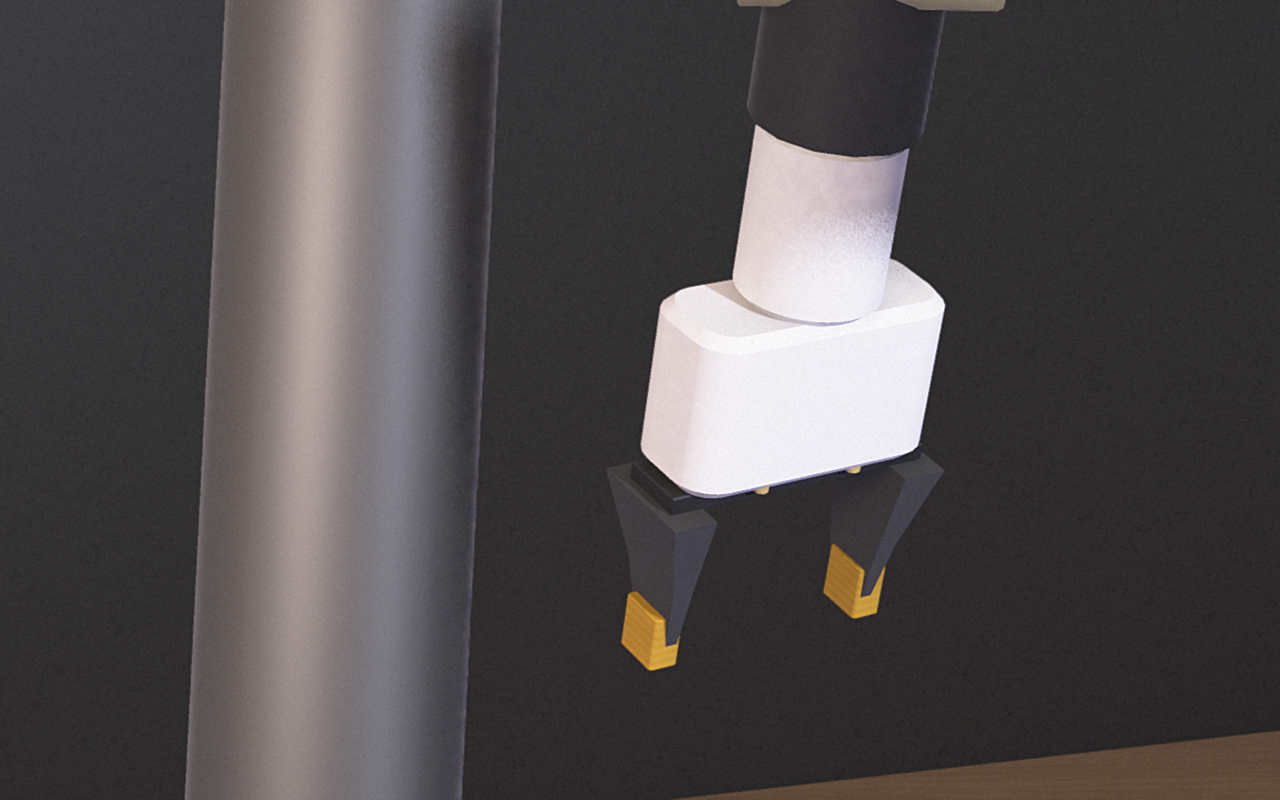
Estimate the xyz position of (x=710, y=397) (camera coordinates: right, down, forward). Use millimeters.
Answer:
(20, -1, 909)

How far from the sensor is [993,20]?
14.576 feet

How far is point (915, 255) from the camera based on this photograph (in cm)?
445.9

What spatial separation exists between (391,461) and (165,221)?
139.16 inches

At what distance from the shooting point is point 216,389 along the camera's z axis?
57.6 centimetres

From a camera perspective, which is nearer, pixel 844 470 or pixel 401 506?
pixel 401 506

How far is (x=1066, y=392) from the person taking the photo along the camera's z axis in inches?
180.68

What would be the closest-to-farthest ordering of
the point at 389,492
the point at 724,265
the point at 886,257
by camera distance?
1. the point at 389,492
2. the point at 886,257
3. the point at 724,265

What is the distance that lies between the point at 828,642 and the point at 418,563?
3.968 m

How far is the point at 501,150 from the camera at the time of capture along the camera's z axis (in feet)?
13.782

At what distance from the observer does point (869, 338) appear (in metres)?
0.926

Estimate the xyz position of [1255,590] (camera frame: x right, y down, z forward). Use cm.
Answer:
(93.3, 28.9, 477.1)

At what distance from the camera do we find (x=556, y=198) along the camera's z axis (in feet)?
13.916

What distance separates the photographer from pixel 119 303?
13.260ft

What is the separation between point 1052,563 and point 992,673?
0.184 meters

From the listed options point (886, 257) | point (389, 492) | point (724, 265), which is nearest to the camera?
point (389, 492)

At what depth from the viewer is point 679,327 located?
2.989ft

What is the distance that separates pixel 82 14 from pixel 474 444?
11.411 feet

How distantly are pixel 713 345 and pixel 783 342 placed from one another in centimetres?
2.2

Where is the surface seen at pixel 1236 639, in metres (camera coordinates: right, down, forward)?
(0.905, 0.363, 4.773)

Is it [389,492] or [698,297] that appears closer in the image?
[389,492]

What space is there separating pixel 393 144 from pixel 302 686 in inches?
3.87
